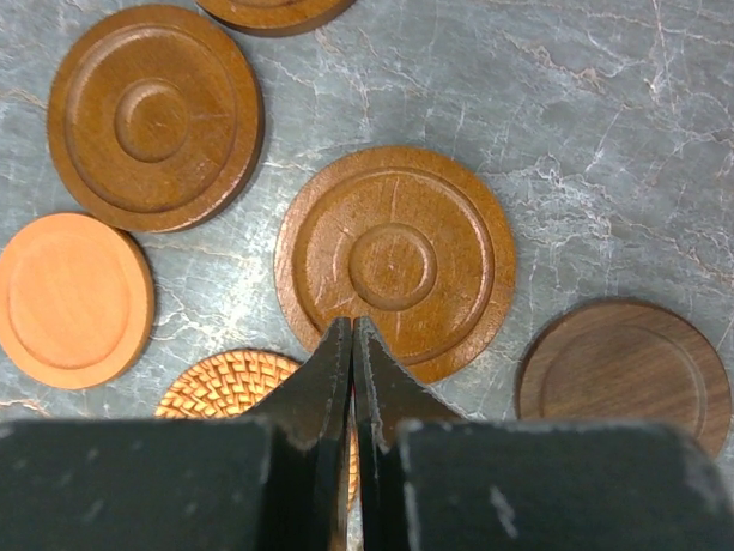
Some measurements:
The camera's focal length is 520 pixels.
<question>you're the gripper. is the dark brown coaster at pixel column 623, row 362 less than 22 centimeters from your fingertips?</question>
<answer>yep</answer>
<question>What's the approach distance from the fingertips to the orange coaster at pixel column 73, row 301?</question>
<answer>71 millimeters</answer>
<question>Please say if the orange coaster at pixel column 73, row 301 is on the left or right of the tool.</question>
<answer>left</answer>
